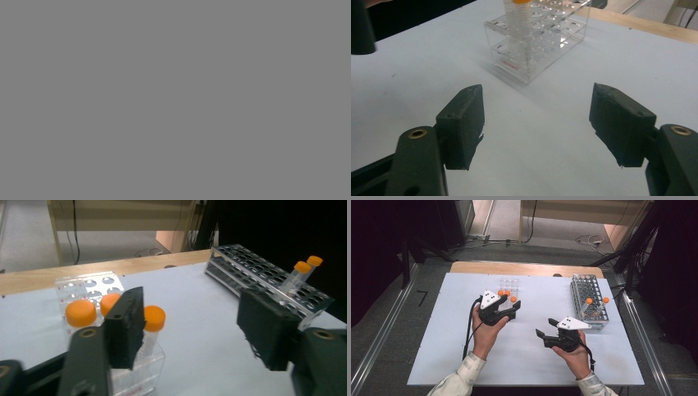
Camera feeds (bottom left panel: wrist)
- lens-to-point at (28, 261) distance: 1.5 meters.
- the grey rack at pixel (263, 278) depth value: 0.3 meters.
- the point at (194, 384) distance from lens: 0.2 meters.
